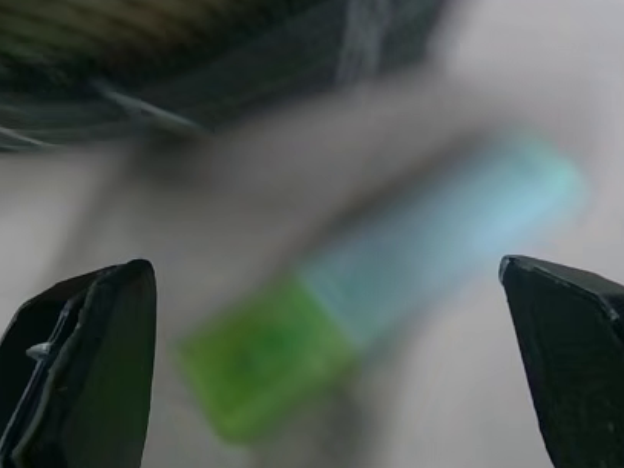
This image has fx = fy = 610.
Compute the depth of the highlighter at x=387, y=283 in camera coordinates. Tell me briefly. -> Seen from the camera, the highlighter at x=387, y=283 lies at a depth of 14.9 centimeters.
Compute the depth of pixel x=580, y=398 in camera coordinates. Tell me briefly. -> Seen from the camera, pixel x=580, y=398 lies at a depth of 8.2 centimeters.
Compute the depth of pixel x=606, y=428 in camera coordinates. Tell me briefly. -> Seen from the camera, pixel x=606, y=428 lies at a depth of 7.6 centimeters.
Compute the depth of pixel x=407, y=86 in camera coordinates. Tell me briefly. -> Seen from the camera, pixel x=407, y=86 lies at a depth of 20.5 centimeters.
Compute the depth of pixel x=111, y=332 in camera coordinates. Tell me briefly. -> Seen from the camera, pixel x=111, y=332 lies at a depth of 7.3 centimeters.
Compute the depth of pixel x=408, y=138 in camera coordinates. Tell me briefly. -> Seen from the camera, pixel x=408, y=138 lies at a depth of 19.3 centimeters.
